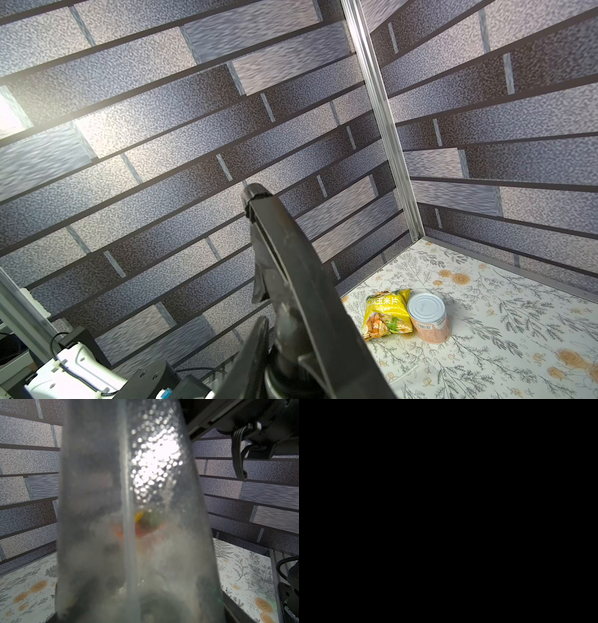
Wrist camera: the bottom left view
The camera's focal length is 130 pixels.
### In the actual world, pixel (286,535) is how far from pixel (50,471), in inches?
39.4 in.

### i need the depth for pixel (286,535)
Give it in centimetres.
54.2 cm.

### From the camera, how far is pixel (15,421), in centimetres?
38.9 cm.

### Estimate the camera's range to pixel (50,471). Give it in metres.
0.485 m.

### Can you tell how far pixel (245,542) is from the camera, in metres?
0.640 m.

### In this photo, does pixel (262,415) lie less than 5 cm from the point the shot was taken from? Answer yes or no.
No.

